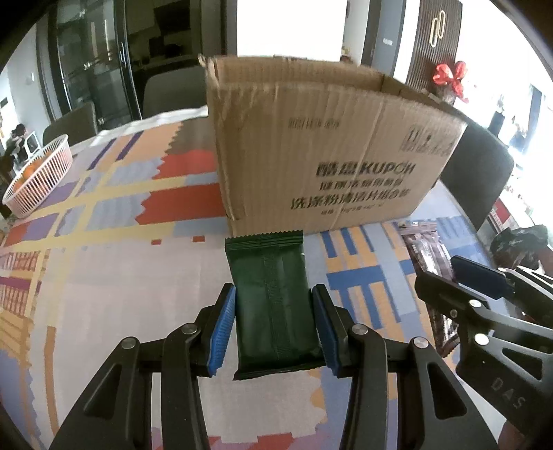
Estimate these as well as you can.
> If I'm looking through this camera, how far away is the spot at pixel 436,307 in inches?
around 3.5 inches
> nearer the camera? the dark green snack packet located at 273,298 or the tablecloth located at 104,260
the dark green snack packet
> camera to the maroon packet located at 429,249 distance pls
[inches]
around 8.4 inches
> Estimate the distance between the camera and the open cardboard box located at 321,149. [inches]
around 5.1 inches
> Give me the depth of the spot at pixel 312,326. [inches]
around 4.2 inches
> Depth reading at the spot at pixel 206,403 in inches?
around 4.7 inches
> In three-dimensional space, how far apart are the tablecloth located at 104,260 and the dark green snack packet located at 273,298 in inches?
around 8.2 inches
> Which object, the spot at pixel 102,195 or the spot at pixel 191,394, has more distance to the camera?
the spot at pixel 102,195
